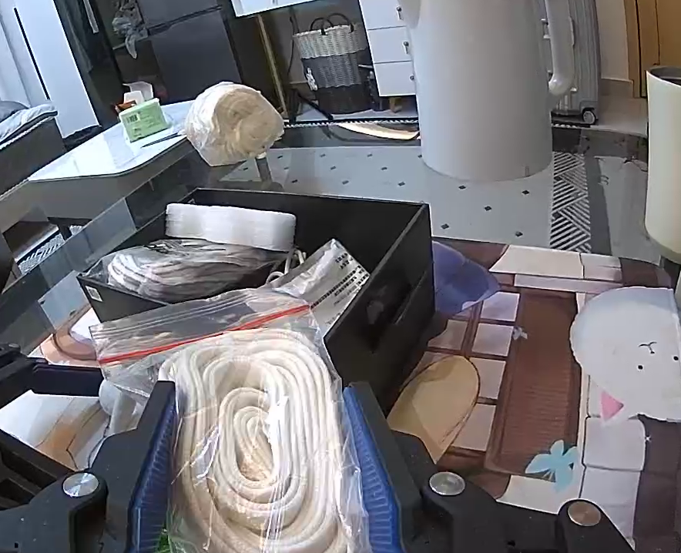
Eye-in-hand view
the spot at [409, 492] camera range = 3.0 in
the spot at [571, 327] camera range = 10.3 in
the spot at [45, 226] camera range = 69.6 in
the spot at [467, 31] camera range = 14.4 in
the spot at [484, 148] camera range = 16.8 in
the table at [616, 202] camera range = 14.7 in
